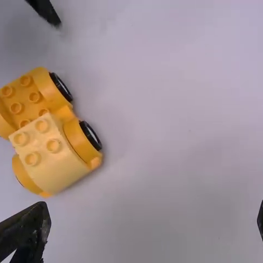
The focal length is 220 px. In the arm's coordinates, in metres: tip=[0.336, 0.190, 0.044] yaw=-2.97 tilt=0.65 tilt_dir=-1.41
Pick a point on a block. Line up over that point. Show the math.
Block: at (45, 148)
Where the gripper would land: (154, 196)
Gap right in the picture ~ -0.072 m
Gap up in the picture ~ 0.035 m
Picture right, in the arm's axes = (cos(yaw), sin(yaw)) = (cos(-2.97), sin(-2.97)) = (-0.985, -0.171)
Picture up, in the arm's axes = (-sin(yaw), cos(yaw)) = (0.171, -0.985)
Move = gap right * picture right + gap up * picture up = -0.072 * (-0.985, -0.171) + 0.035 * (0.171, -0.985) = (0.077, -0.022) m
Target = tip + move = (0.336, 0.190) + (0.077, -0.022) = (0.413, 0.168) m
Distance to move = sqrt(0.077**2 + (-0.022)**2) = 0.080 m
Lined up before the move (within 0.02 m)? 0.080 >= 0.02, so no
